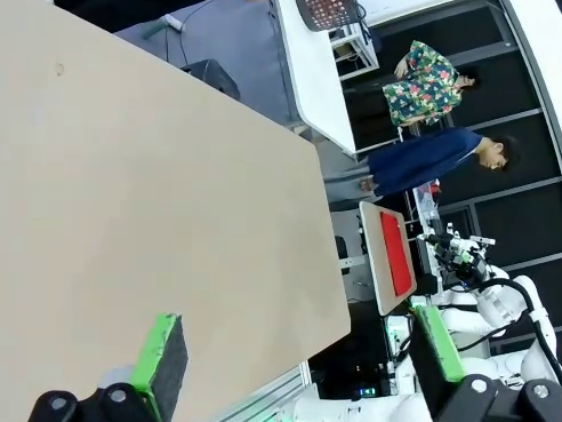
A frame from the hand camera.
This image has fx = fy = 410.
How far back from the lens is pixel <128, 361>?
From the viewpoint of this photo, pixel <128, 361> is 47.7 cm away.
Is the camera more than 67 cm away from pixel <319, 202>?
yes
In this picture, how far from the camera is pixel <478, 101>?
Pixel <478, 101> sits 375.6 cm from the camera.
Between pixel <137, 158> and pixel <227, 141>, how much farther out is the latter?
The additional distance from the camera to pixel <227, 141>, beyond pixel <137, 158>, is 24.5 cm.
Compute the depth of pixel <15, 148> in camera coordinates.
Pixel <15, 148> is at a depth of 39.6 cm.
